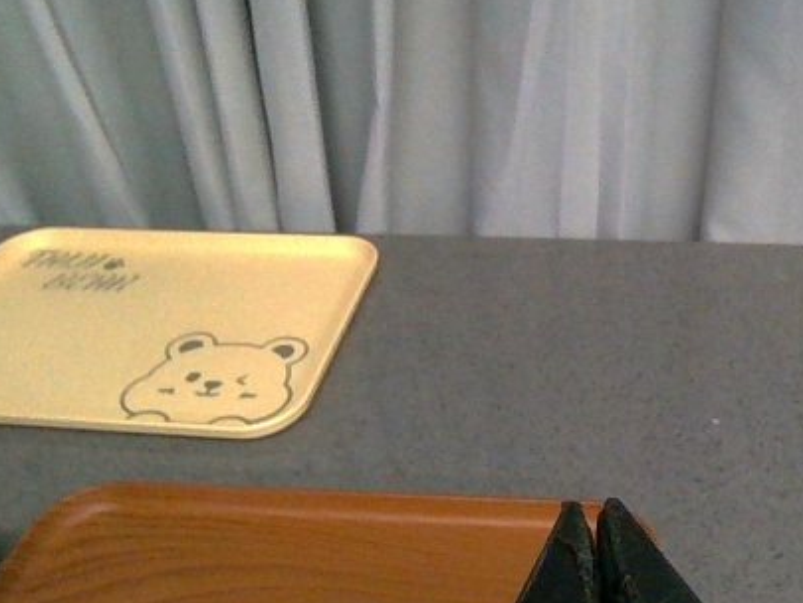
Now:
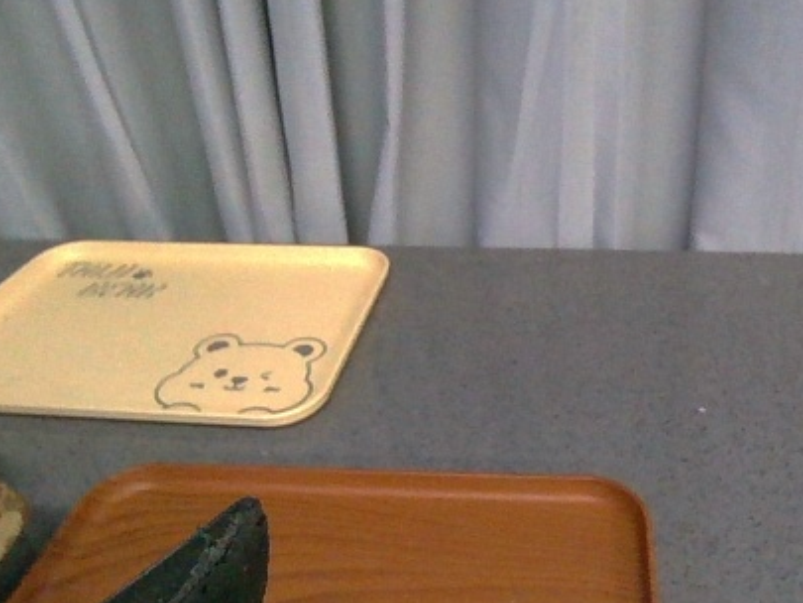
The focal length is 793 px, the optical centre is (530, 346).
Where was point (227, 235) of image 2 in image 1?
[205, 220]
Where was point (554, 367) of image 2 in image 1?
[555, 373]
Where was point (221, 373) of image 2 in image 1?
[193, 377]
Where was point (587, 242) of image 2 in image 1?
[591, 232]
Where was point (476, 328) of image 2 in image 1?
[471, 327]
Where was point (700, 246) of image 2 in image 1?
[713, 237]
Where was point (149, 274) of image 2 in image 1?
[120, 265]
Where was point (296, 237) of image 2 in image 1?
[279, 223]
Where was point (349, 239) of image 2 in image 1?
[336, 225]
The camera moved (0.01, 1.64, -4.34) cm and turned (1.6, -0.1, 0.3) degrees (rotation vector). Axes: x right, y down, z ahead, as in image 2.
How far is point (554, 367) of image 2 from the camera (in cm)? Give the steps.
In image 1: (555, 373)
Lens distortion: small
Without the rotation = (555, 373) rotated by (-1.6, 0.1, -0.3) degrees = (557, 395)
Parallax in y = 395 - 367 = 28 px
Pixels from centre = 395 - 346 = 49 px
Depth = (focal length × move down - pixels from centre × move ahead) / parallax = (793 × 1.64 - 49 × (-4.34)) / 28 = (1300.52 - (-212.66)) / 28 = 1513.18 / 28 = 54.0 cm
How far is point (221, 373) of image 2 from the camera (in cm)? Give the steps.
In image 1: (193, 377)
Lens distortion: small
Without the rotation = (193, 377) rotated by (-1.6, 0.1, -0.3) degrees = (194, 401)
Parallax in y = 401 - 373 = 28 px
Pixels from centre = 401 - 346 = 55 px
Depth = (focal length × move down - pixels from centre × move ahead) / parallax = (793 × 1.64 - 55 × (-4.34)) / 28 = (1300.52 - (-238.7)) / 28 = 1539.22 / 28 = 55.0 cm
